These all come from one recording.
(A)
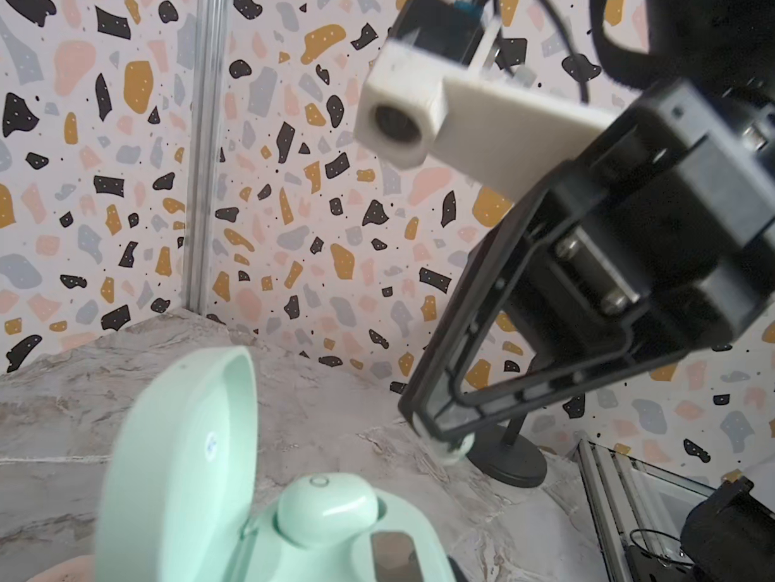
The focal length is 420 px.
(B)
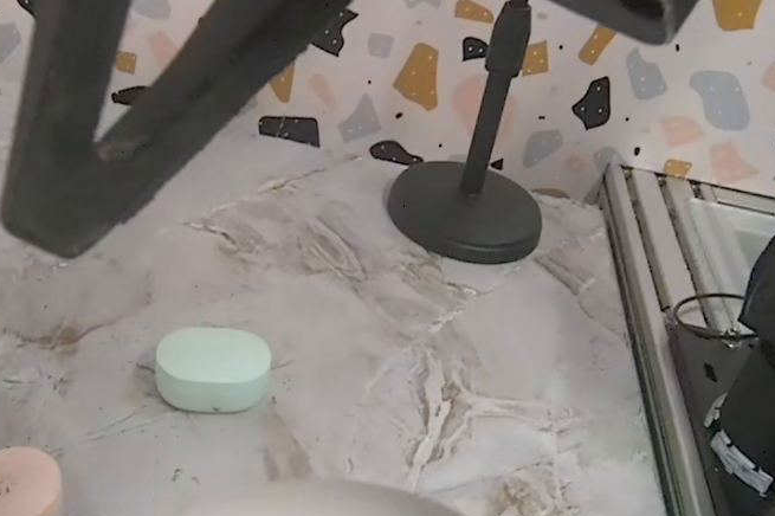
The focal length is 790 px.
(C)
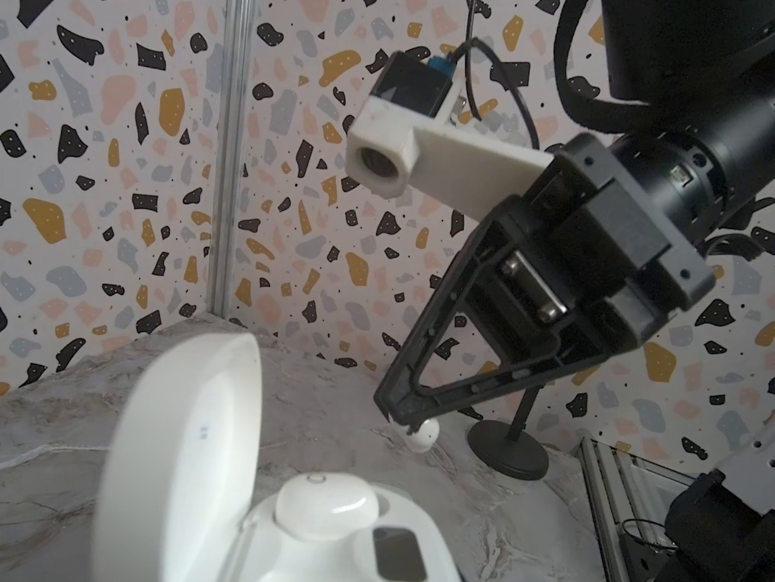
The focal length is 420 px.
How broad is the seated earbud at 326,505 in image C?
about 2.2 cm

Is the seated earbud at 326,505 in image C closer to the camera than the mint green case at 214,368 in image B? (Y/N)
Y

